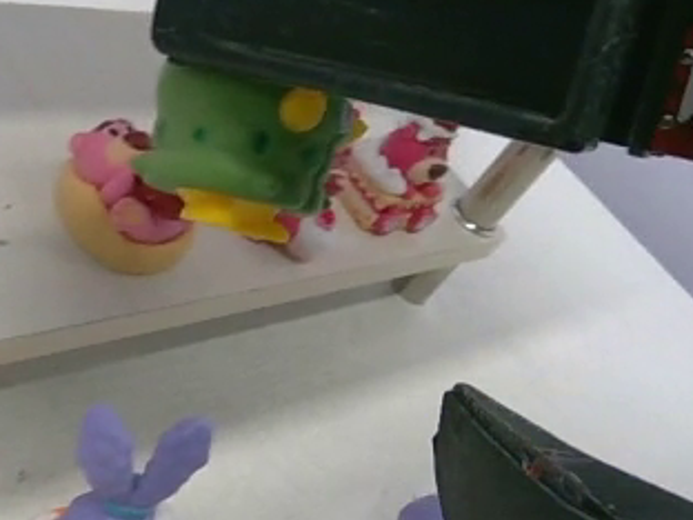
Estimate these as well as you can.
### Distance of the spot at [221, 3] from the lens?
Approximately 14.6 cm.

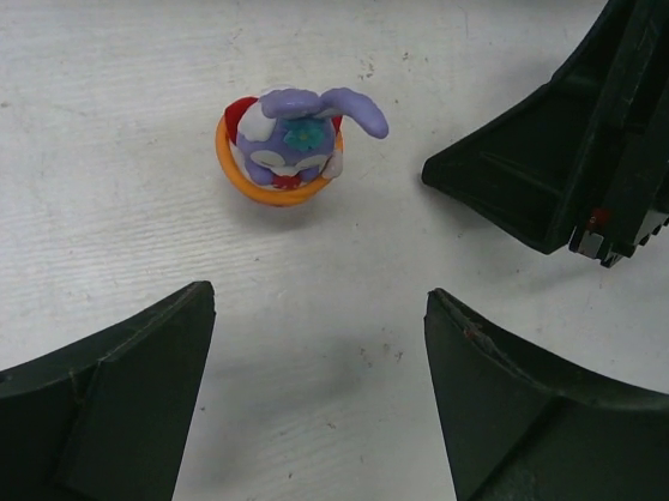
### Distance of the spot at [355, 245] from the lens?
Approximately 23.9 cm.

